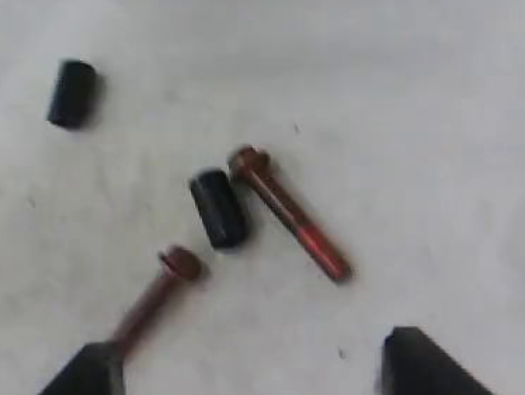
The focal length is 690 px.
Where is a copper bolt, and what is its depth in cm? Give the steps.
Position in the image: (251, 165)
Endpoints: (236, 151), (351, 270)
Span in pixels = sqrt((351 - 236)**2 + (270 - 151)**2) = 165 px
True span ~ 7.1 cm
Distance from the camera = focal length * true span / span in pixels = 690 * 7.1 / 165 = 29.7 cm
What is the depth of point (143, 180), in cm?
32.9
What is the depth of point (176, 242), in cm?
31.0
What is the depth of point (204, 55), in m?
0.339
